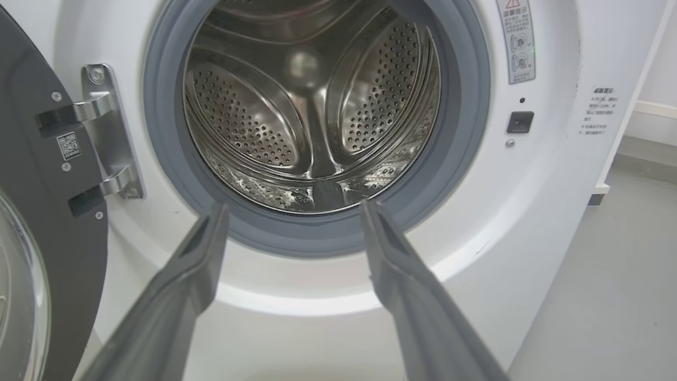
### Which one is deeper in the image, point 638,183 or point 144,27?
Point 638,183

### Which is closer to the camera if you compare point 105,220 and point 244,13?
Point 105,220

### Depth of point 82,284 from the viewer? No need to be exact.
28 centimetres

### Which of point 60,312 and point 128,110 is at the greater distance from the camera?
Point 128,110

### If you stretched a string from point 144,27 straight to point 638,183, how long would it be? No need to be exact.
163 centimetres

### How far apart, point to point, are point 82,284 and point 105,220? No need to be exact.
6 centimetres

